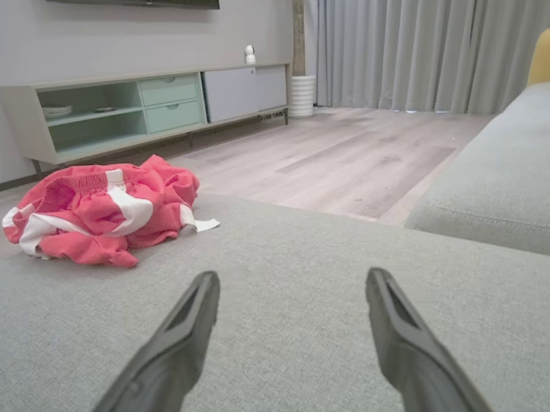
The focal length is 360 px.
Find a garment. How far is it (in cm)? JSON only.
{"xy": [101, 209], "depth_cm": 37.4}
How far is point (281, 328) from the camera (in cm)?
27.4
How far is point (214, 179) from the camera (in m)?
1.93
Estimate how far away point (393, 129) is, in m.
2.83
